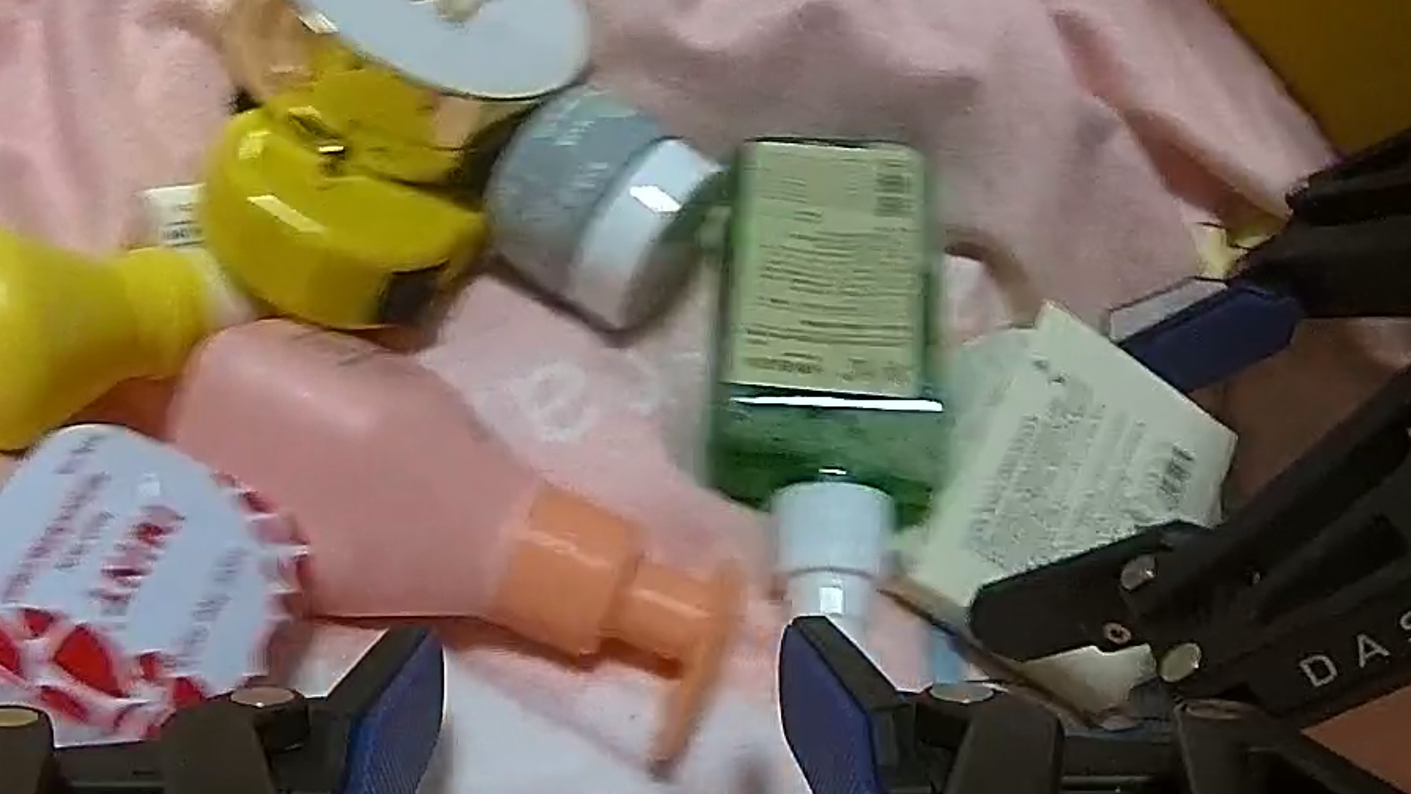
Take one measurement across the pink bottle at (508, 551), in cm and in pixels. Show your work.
Physical size ≈ 10.0 cm
Endpoints: (176, 401), (723, 649)
Size in pixels = sqrt((723 - 176)^2 + (649 - 401)^2) = 601 px
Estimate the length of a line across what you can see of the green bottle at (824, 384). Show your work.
Physical size ≈ 4.3 cm
Endpoints: (714, 379), (942, 391)
Size in pixels = sqrt((942 - 714)^2 + (391 - 379)^2) = 228 px
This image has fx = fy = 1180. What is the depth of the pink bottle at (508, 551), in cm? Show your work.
Distance = focal length * physical size / size in pixels = 1180 * 10.0 / 601 = 19.6 cm
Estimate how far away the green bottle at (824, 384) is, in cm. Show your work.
Distance = focal length * physical size / size in pixels = 1180 * 4.3 / 228 = 22.3 cm
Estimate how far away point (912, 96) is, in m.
0.247
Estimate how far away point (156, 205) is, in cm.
21.7
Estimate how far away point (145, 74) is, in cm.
23.0
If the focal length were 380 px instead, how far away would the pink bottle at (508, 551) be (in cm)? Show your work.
Distance = focal length * physical size / size in pixels = 380 * 10.0 / 601 = 6.3 cm
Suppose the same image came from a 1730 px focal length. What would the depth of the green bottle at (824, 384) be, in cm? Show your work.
Distance = focal length * physical size / size in pixels = 1730 * 4.3 / 228 = 32.6 cm
